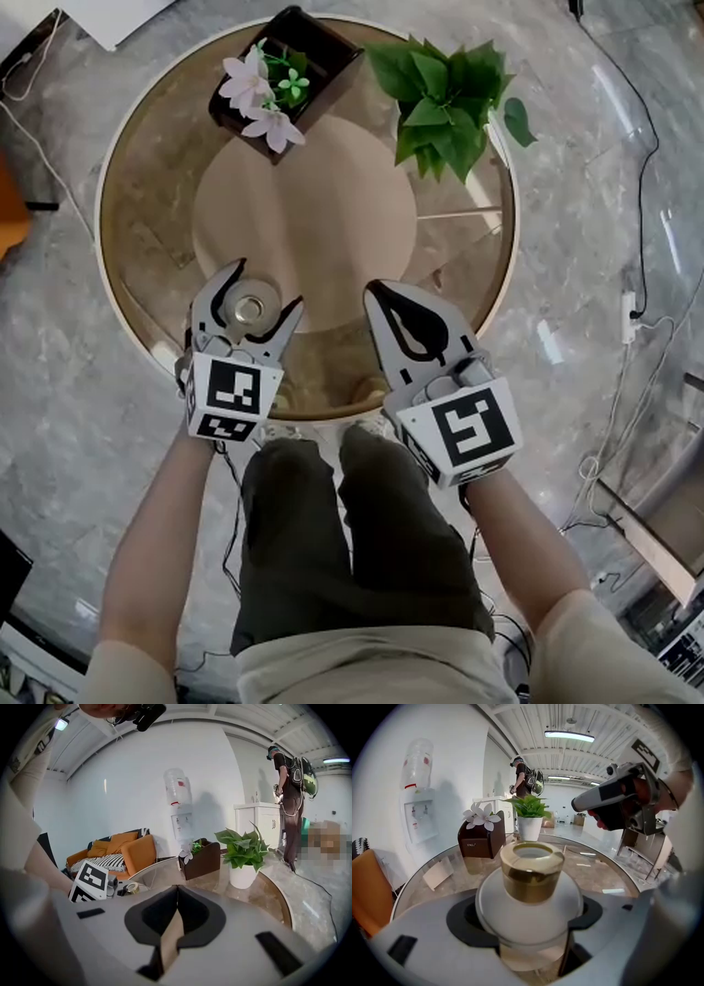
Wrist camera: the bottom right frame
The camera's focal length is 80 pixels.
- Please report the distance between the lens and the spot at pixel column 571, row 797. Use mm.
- 4744 millimetres.
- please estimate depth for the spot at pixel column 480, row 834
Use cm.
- 20.0 centimetres.
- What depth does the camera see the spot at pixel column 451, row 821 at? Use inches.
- 34.1 inches.
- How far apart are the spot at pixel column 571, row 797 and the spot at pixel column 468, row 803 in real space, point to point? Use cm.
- 586.6 centimetres.
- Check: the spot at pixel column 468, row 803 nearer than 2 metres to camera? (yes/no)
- Yes.
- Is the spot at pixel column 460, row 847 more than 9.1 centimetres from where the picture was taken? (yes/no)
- Yes.
